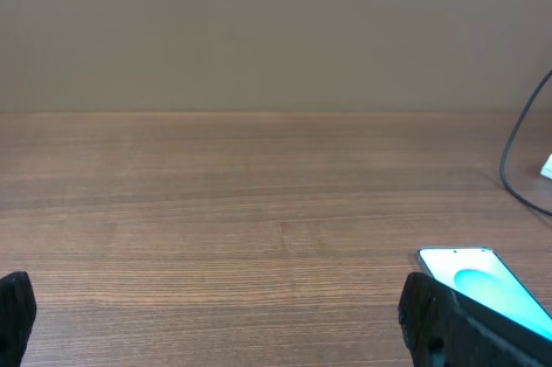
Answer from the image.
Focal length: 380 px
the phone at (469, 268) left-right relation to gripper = Right.
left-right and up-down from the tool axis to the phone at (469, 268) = Right: 0.214 metres, then down: 0.158 metres.
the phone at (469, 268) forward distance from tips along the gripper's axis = 0.180 metres.
